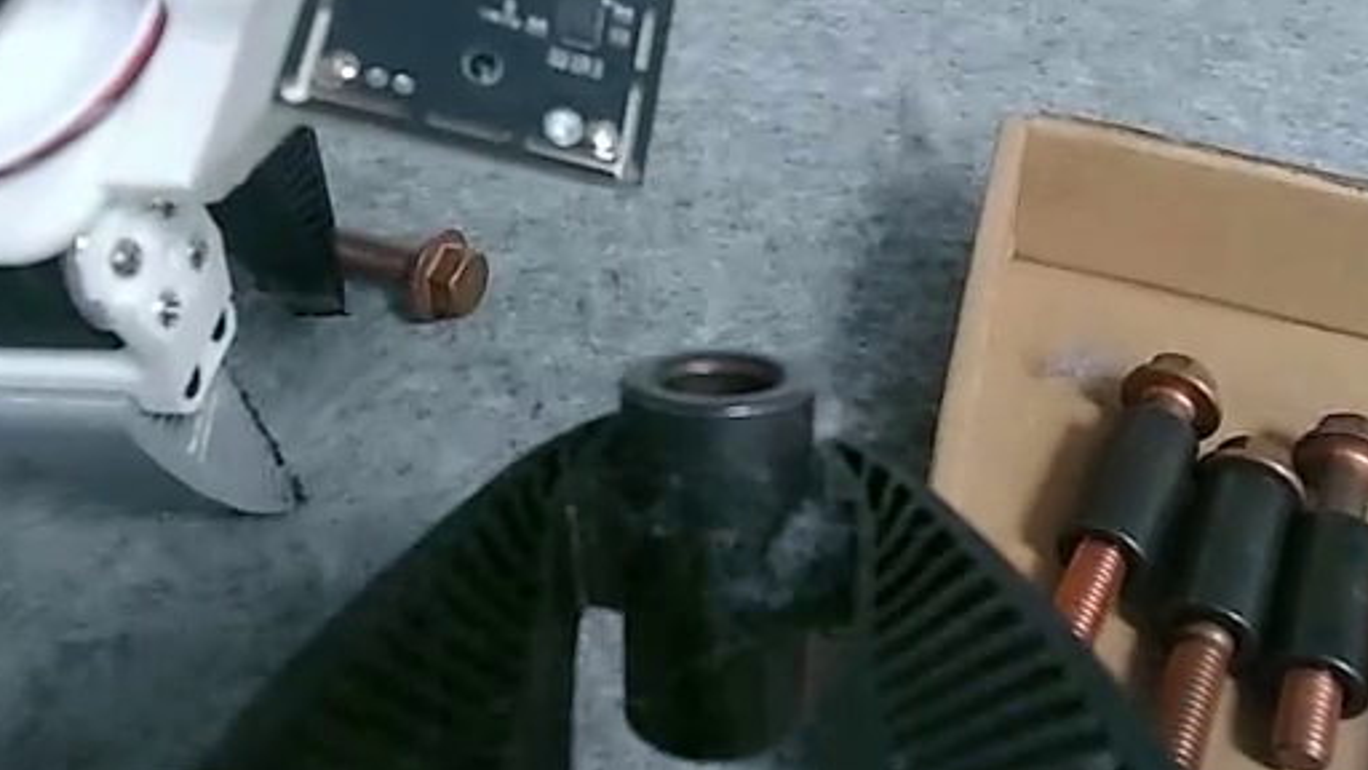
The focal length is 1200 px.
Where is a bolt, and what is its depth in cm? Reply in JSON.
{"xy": [439, 279], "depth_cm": 24.9}
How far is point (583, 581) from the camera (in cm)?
11.1
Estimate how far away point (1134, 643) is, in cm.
21.3
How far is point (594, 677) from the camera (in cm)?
20.1
